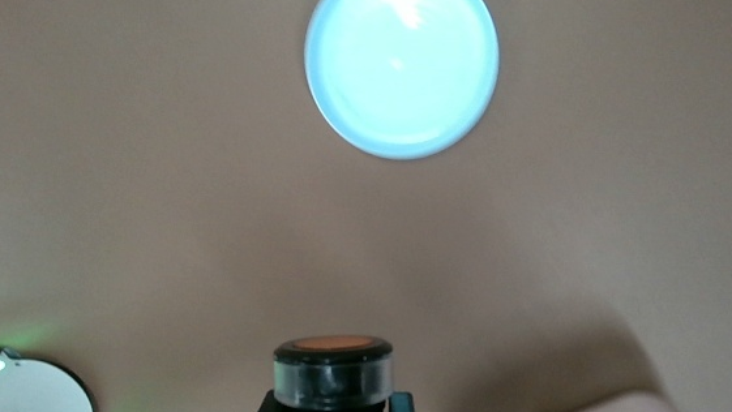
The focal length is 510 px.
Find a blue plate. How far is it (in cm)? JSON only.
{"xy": [401, 46], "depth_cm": 50.0}
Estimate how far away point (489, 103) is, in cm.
51.5
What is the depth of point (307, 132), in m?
0.537
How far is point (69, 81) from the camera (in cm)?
53.8
